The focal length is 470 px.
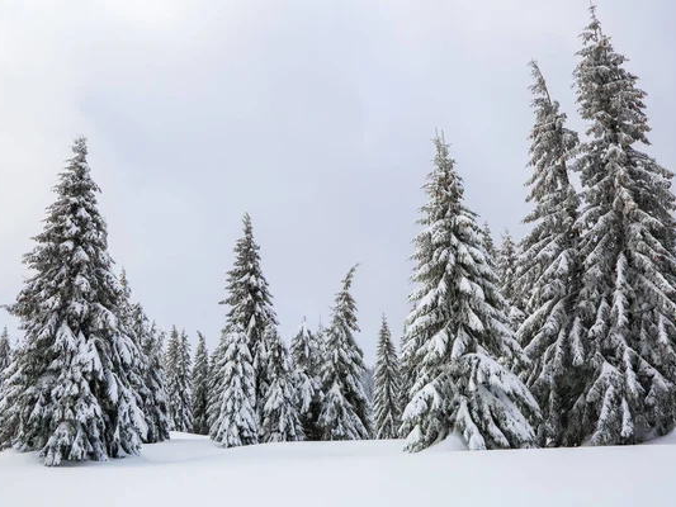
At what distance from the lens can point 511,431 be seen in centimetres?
1601

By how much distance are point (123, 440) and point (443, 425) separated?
12.9 m

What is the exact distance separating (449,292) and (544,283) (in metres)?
4.60

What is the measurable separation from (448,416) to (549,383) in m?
4.69

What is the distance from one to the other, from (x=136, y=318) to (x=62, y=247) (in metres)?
21.7

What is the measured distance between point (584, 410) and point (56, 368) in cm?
1988

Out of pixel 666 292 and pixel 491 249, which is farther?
pixel 491 249

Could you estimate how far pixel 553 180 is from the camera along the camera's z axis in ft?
68.1

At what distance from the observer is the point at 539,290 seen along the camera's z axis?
19.2 metres

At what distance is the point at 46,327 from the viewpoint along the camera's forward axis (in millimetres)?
17380

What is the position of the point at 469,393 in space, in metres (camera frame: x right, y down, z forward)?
(4.64, 4.94, 16.67)

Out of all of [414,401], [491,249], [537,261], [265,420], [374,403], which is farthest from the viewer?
[374,403]

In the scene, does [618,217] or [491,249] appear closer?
[618,217]

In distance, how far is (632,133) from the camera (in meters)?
19.0

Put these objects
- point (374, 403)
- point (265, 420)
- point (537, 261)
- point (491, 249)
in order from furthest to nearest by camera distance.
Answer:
point (374, 403) → point (491, 249) → point (265, 420) → point (537, 261)

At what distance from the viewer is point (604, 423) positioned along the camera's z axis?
16.4 meters

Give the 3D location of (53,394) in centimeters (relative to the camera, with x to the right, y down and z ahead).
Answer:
(-1023, 509, 1656)

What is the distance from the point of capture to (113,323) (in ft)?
59.7

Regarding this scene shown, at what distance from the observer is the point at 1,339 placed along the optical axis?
58.4 m

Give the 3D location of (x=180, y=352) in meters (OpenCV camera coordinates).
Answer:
(-17.93, 11.35, 52.87)

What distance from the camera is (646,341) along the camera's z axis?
1707cm

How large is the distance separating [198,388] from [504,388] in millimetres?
48129

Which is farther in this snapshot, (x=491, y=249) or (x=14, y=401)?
(x=491, y=249)
